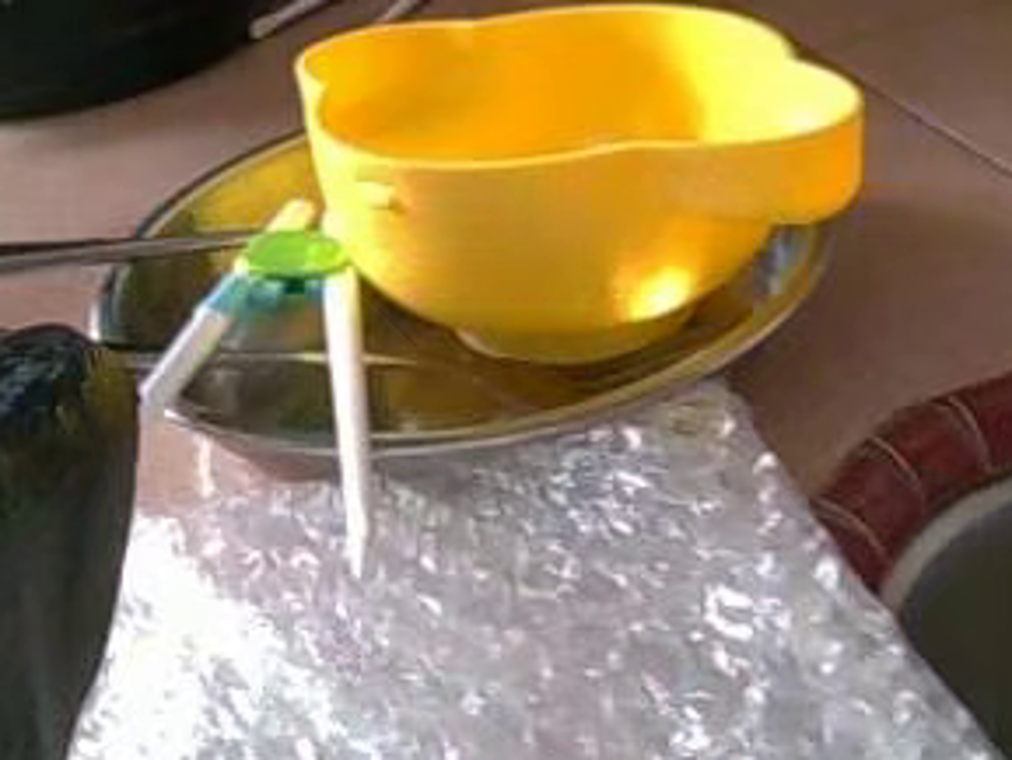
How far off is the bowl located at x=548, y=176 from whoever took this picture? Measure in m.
0.261 meters
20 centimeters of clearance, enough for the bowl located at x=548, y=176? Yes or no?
yes
